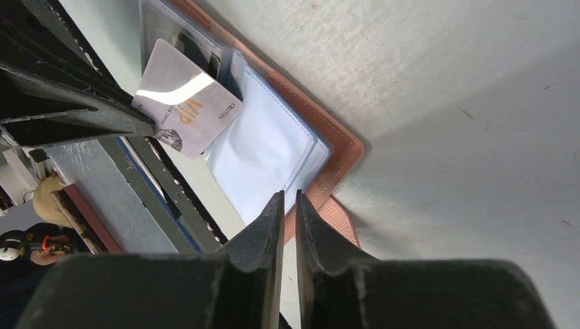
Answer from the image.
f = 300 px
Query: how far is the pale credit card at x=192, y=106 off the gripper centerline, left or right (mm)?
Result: Left: 57 millimetres.
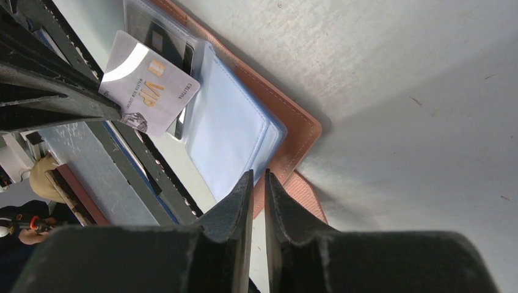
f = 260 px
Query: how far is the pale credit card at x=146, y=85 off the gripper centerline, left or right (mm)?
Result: Left: 74 millimetres.
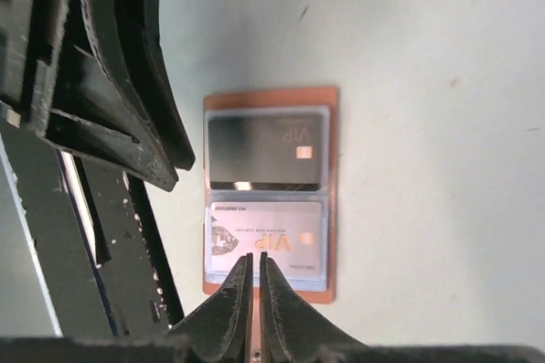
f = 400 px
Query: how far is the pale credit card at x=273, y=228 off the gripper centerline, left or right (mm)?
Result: Right: 13 millimetres.
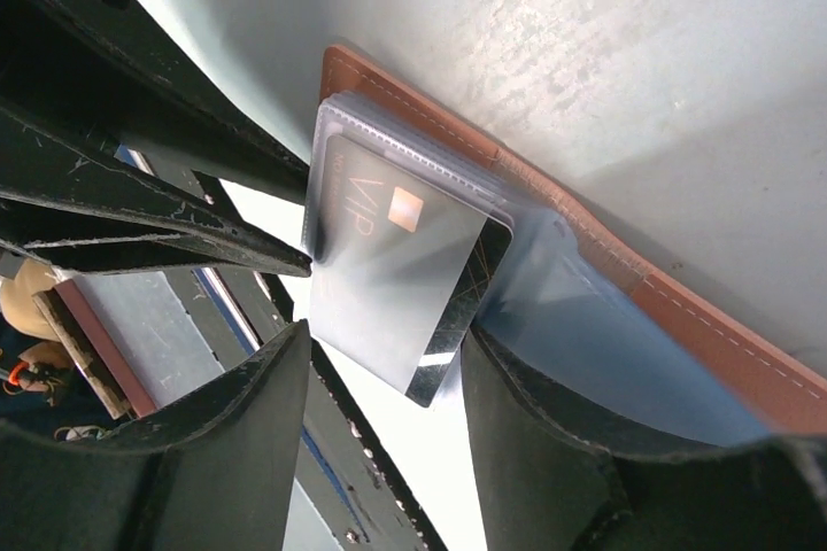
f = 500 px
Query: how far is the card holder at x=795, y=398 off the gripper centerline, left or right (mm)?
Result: Right: 82 millimetres.
